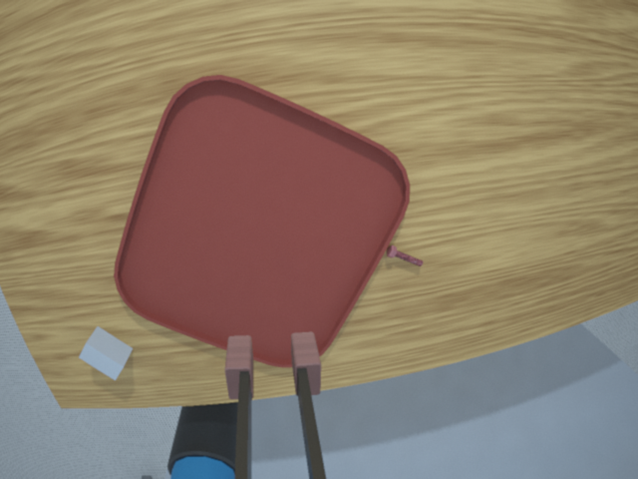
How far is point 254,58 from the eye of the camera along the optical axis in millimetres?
260

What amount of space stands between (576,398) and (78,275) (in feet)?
2.969

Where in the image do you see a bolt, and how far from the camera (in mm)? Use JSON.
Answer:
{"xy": [402, 255], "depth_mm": 321}

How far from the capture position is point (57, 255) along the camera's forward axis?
29.0 centimetres

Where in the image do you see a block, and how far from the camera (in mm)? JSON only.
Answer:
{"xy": [106, 352], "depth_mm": 300}

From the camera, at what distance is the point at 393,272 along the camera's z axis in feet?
1.095

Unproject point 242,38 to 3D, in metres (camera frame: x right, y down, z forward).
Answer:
(-0.054, -0.149, 0.253)

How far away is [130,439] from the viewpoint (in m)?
1.550

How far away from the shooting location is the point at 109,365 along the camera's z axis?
301 mm

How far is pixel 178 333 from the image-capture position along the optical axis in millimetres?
330

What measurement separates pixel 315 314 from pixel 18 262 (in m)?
0.291

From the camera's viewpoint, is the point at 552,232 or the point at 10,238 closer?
the point at 10,238

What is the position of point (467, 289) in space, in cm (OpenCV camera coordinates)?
(14.4, 4.8, 35.1)

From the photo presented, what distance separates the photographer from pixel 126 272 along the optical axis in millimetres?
301

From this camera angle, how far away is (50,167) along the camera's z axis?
0.864ft

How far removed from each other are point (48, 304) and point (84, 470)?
211.9 centimetres

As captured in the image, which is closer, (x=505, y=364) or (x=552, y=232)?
(x=552, y=232)

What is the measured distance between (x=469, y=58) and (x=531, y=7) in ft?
0.299

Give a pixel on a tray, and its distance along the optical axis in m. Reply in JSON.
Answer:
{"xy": [256, 220], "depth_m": 0.300}

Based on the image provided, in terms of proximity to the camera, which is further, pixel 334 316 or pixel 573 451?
pixel 573 451
